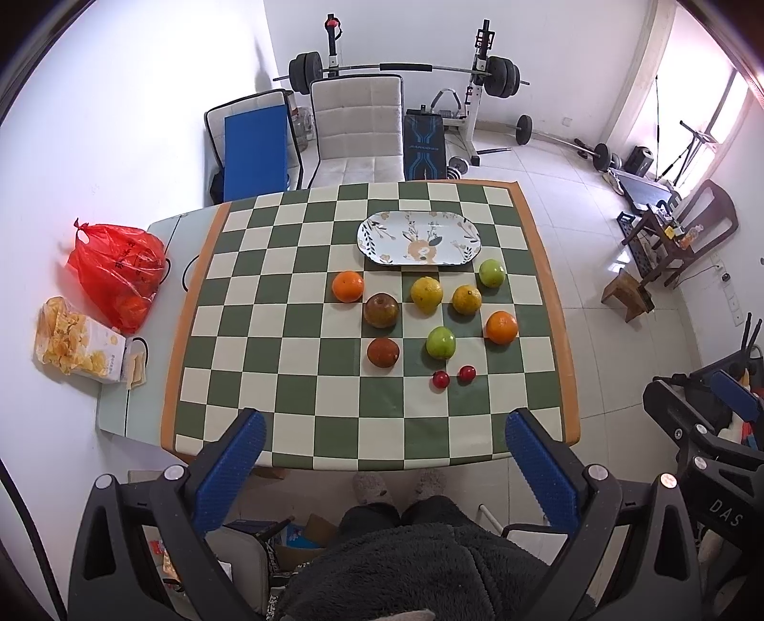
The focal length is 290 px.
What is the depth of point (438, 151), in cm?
160.9
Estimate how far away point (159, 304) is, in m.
0.596
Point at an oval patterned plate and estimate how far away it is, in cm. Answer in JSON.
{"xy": [419, 238], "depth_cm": 63.2}
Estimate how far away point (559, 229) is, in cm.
157.7
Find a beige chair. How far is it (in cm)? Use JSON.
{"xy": [356, 129], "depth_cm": 109.6}
